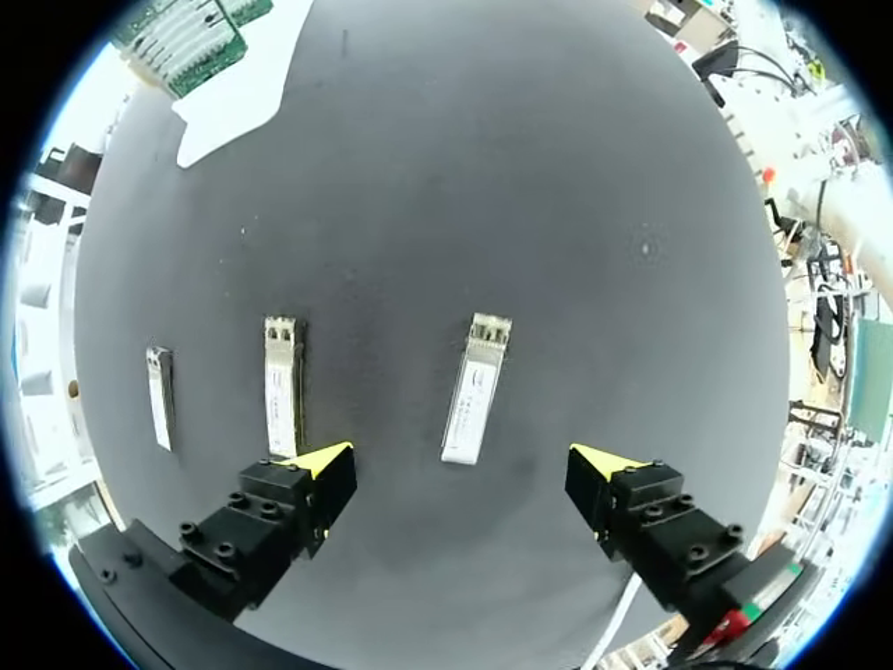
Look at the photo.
Query: will need to grip the white label near 469,412, how wide is it
Result: 1.3 cm
Query: width of the slim silver metal optical module near 489,334?
Result: 1.4 cm
